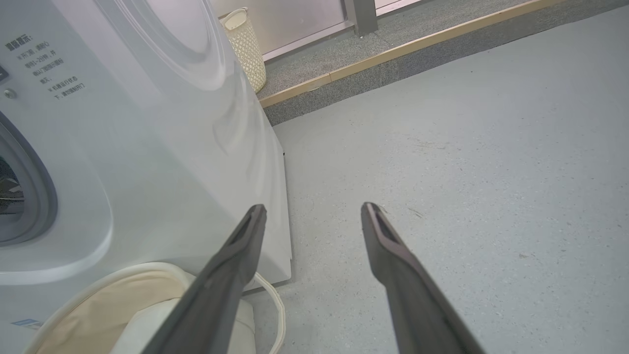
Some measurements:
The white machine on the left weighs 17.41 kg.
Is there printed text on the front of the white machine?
Yes, there is dark printed text on its front.
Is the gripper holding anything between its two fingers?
No, nothing.
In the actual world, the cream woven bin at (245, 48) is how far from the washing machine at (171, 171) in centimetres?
Roughly 68 cm.
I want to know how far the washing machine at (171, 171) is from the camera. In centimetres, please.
Roughly 25 cm.
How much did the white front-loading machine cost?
The photo can't tell that.
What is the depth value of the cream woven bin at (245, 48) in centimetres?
Roughly 79 cm.
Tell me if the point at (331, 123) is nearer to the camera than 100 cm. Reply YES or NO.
YES.
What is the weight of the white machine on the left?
17.41 kg
